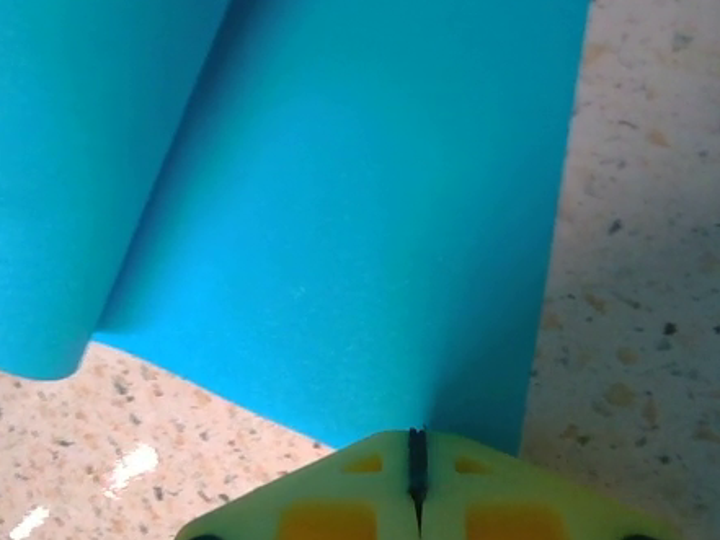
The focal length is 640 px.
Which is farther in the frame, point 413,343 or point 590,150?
point 413,343

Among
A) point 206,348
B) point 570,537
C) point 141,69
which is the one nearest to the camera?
point 570,537

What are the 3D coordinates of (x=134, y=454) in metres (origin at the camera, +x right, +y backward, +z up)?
(-0.049, -0.146, -0.040)

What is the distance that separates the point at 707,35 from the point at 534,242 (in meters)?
0.03

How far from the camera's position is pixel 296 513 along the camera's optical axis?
7.3cm

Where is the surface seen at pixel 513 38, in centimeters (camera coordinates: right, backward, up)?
(1.8, -7.1, 2.7)

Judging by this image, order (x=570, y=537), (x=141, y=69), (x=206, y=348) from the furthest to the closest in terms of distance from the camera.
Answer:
(x=206, y=348) → (x=141, y=69) → (x=570, y=537)

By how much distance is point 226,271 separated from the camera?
0.366ft

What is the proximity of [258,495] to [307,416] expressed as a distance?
36mm

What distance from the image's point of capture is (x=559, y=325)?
0.262 ft

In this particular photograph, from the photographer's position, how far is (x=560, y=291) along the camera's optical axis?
0.257ft

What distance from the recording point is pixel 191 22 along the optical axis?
8.7 cm

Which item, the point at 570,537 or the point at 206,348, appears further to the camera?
the point at 206,348

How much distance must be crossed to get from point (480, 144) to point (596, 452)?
43 mm

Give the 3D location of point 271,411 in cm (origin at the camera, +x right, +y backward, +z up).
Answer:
(-1.5, -11.6, -2.5)

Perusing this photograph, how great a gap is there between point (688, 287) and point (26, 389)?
154mm

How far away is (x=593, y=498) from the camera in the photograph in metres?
0.07

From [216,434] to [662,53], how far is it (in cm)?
10.2

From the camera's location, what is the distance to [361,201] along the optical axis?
91 millimetres

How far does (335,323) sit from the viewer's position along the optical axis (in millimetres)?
101

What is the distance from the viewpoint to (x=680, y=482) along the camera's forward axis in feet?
0.25

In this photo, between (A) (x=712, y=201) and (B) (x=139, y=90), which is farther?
(B) (x=139, y=90)

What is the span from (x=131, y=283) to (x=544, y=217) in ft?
0.27
